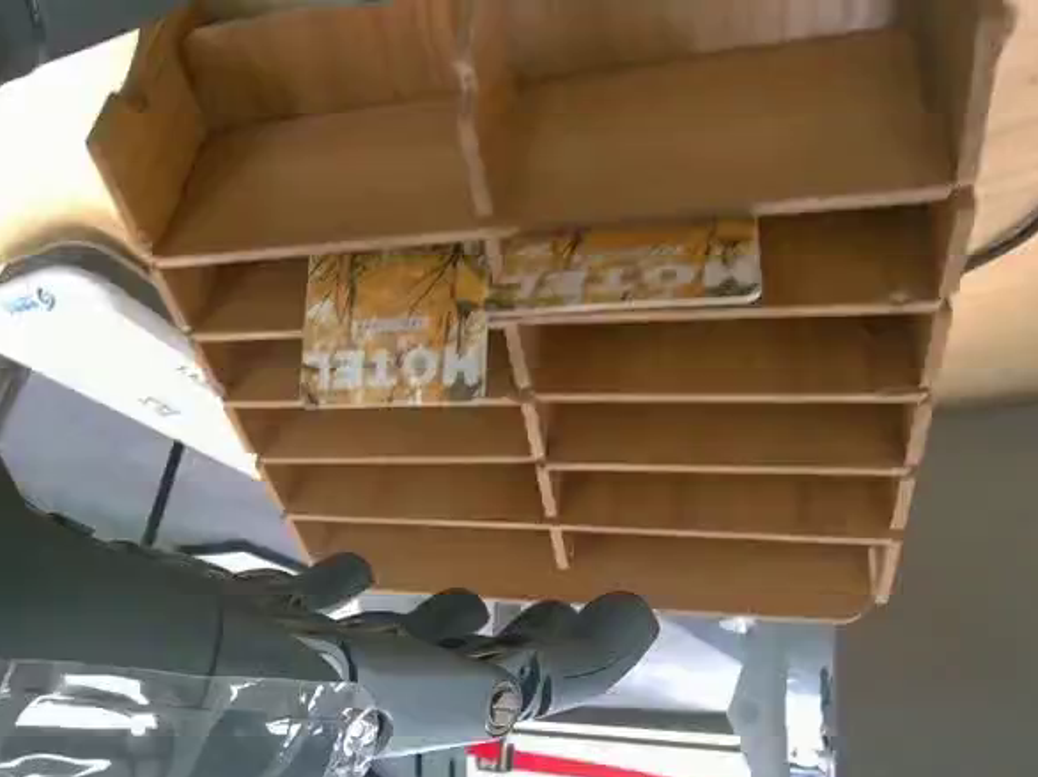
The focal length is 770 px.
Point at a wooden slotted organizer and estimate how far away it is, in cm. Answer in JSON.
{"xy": [681, 455], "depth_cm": 22.7}
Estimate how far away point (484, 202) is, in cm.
18.7
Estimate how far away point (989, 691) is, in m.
0.30
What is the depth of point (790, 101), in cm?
18.3
